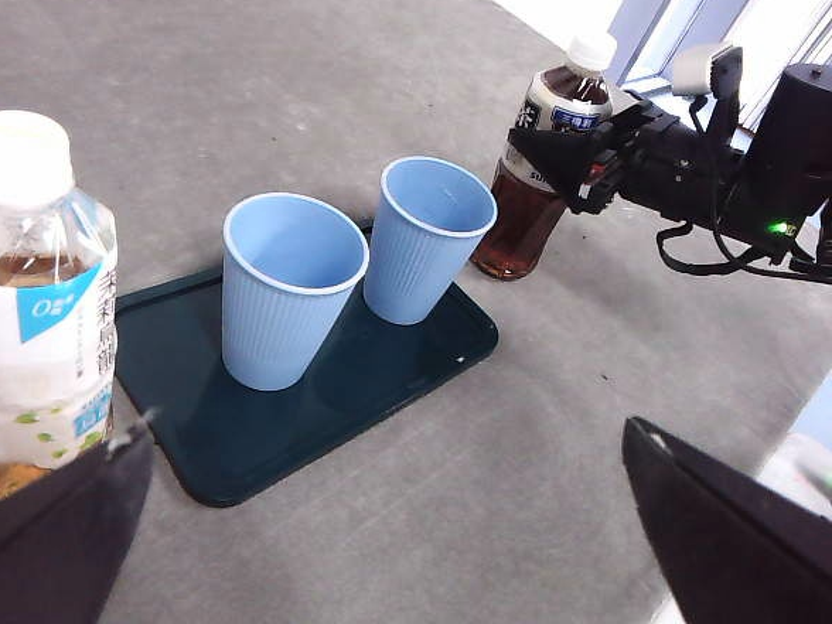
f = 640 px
Would a person facing the camera need to reach to their right to get the bottle near (x=21, y=252)?

yes

With the least rotation, the arm should get the bottle near (x=21, y=252) off the edge of the image. Should the camera yaw right or left?

right

